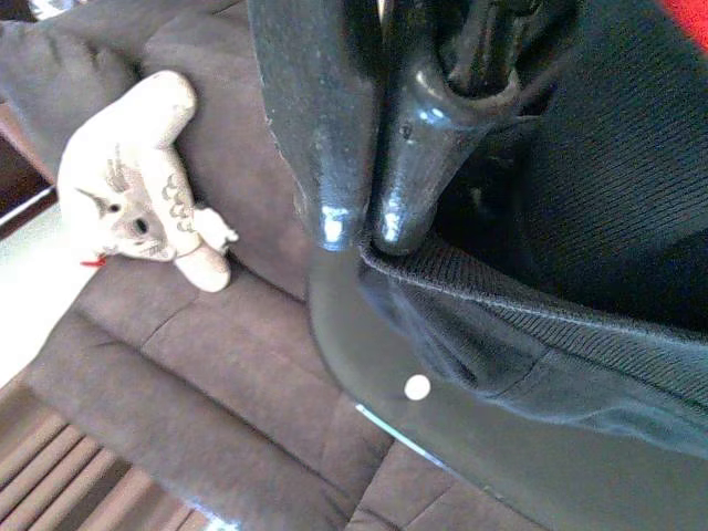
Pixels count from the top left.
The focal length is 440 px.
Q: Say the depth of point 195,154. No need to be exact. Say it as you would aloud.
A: Seven hundred ten millimetres
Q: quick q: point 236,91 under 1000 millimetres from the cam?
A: Yes
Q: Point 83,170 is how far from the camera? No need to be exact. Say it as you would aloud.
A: Six hundred forty-seven millimetres
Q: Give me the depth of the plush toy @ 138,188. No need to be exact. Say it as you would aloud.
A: Six hundred ninety-four millimetres
